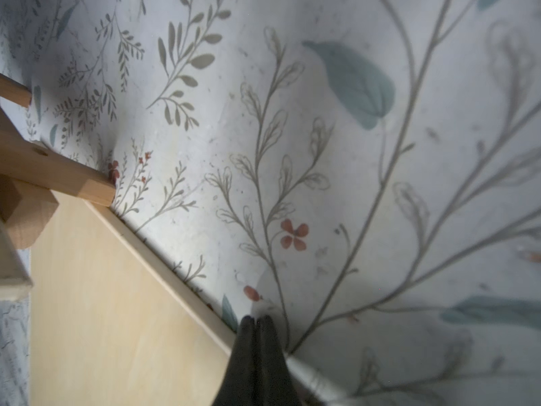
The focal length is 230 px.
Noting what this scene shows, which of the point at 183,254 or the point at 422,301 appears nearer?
the point at 422,301

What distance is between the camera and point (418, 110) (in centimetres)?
6.3

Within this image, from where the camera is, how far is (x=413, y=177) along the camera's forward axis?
0.07 meters

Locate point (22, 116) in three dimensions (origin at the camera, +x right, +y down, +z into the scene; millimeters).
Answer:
(-244, -79, 208)

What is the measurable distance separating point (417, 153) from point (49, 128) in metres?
0.26

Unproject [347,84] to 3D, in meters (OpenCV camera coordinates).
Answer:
(0.023, -0.034, 0.070)

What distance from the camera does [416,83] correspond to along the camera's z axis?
0.205 feet

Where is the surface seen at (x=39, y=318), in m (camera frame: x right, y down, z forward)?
(-0.245, 0.114, 0.230)

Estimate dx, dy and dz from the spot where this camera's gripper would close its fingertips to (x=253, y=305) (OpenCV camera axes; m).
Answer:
(-0.003, -0.008, 0.003)

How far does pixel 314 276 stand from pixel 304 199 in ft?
0.09

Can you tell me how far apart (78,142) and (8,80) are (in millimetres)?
96

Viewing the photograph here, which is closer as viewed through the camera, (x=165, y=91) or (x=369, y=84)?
(x=369, y=84)

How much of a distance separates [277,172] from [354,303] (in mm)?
50

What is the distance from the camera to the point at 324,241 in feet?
0.26

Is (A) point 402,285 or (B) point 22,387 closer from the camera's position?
(A) point 402,285

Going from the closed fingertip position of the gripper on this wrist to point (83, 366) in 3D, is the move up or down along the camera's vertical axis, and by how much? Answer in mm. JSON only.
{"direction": "down", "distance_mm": 78}

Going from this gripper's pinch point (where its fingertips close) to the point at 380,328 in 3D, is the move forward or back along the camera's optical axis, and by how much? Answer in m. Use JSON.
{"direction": "back", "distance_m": 0.021}

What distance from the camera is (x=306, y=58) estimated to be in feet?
0.25

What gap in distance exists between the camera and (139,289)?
0.424 feet

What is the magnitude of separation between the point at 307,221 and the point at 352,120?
3.4 cm

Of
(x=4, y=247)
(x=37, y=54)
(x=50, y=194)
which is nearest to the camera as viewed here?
(x=4, y=247)

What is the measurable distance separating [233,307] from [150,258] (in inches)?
2.24

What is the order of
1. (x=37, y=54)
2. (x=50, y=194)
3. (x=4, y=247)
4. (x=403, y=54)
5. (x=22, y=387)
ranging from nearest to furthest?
(x=403, y=54) < (x=4, y=247) < (x=50, y=194) < (x=37, y=54) < (x=22, y=387)

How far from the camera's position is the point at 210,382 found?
0.358 feet

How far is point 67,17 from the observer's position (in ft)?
0.48

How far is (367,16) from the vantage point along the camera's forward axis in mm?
66

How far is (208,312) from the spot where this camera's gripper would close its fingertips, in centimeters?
3.0
